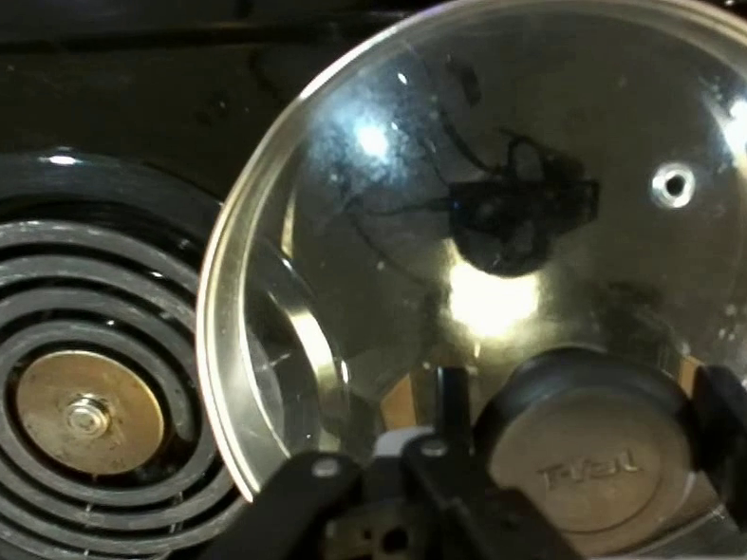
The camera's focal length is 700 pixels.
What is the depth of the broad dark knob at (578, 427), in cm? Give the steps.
Real size ≈ 5.1 cm
Opposite edges: (514, 374), (681, 512)
Size in the image = √((681 − 514)² + (512 − 374)²) = 217 px
Depth = focal length × real size ÷ size in the image = 700 × 5.1 ÷ 217 = 16.5 cm
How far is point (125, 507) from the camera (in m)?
0.282
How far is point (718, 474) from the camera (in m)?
0.152
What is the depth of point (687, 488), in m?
0.160
